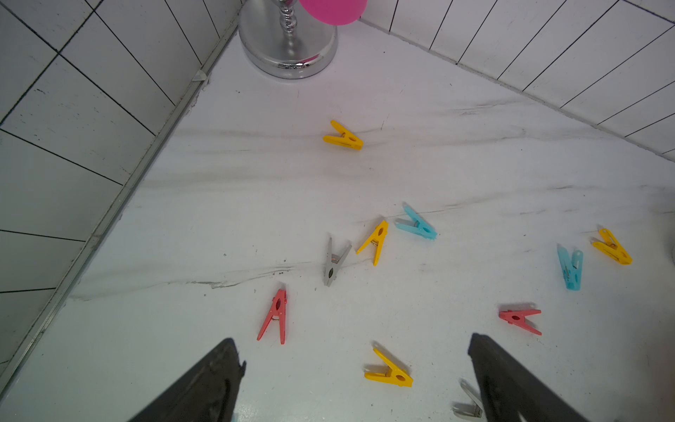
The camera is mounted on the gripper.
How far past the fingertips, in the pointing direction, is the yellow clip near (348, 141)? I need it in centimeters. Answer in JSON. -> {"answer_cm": 28}
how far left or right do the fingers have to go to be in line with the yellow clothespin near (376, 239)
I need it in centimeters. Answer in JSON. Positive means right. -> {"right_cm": 4}
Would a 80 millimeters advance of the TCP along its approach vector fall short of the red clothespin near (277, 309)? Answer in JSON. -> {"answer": true}
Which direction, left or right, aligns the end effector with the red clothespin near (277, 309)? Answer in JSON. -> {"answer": "left"}
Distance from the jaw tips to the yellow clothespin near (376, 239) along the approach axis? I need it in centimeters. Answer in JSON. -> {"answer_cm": 20}
